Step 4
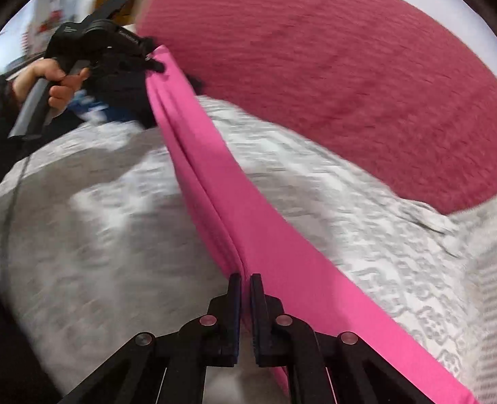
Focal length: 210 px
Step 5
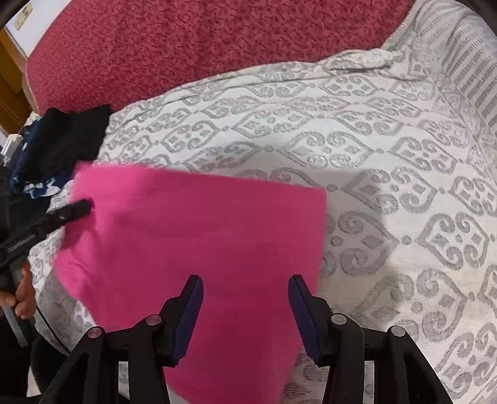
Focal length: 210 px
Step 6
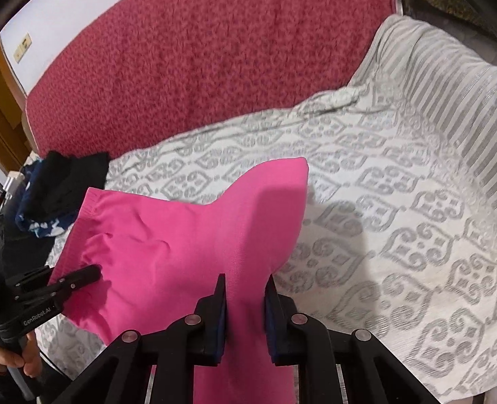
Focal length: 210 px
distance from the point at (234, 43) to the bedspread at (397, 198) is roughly 0.42 m
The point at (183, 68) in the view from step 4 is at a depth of 0.45 m.
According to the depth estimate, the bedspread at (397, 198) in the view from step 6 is 0.24 m from the camera.
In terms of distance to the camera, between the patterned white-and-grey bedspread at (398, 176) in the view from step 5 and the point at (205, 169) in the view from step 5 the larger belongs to the point at (205, 169) in the view from step 5.
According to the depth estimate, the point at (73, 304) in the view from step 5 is 0.17 m from the camera.
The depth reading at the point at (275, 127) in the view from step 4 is 0.42 m.
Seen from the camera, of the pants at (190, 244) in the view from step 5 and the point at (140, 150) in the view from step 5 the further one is the point at (140, 150) in the view from step 5.
